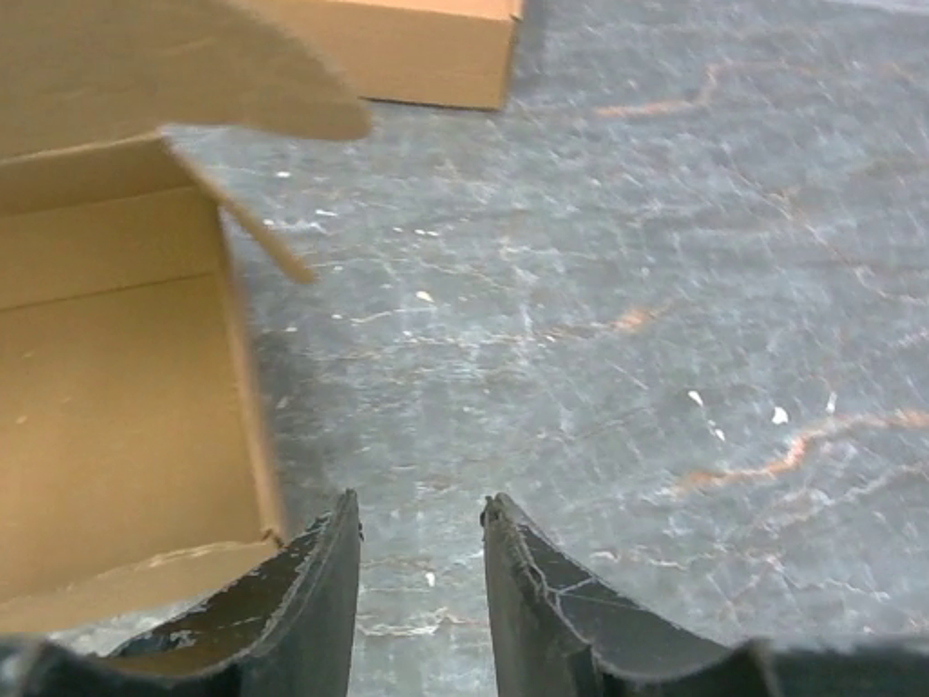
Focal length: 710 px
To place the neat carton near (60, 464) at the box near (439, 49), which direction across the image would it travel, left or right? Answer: Right
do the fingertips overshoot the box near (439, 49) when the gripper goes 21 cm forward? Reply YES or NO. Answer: NO
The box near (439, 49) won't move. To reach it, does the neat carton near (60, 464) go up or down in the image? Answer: Up
